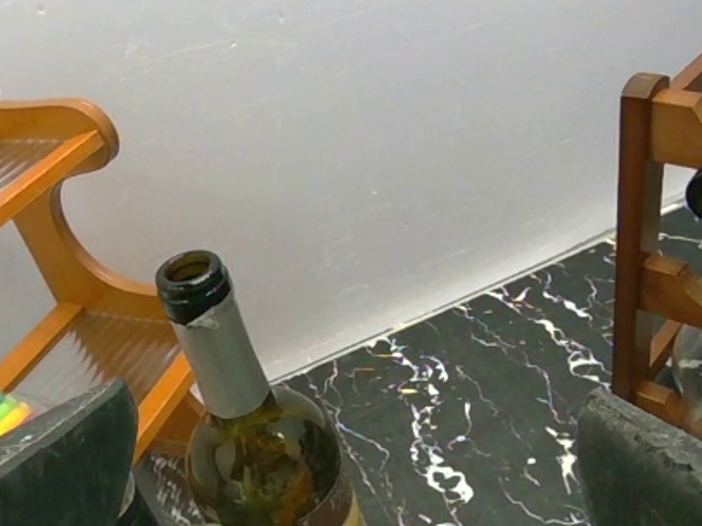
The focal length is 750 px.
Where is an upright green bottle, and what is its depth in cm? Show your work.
Position in the image: (274, 483)
Opposite edges: (197, 505), (340, 445)
Size in the image = √((340 − 197)² + (505 − 445)²) = 155 px
True size ≈ 7.1 cm
Distance from the camera = focal length × true size / size in the image = 750 × 7.1 / 155 = 34.4 cm
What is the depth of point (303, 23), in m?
0.559
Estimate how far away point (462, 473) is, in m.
0.556
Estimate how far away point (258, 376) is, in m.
0.320
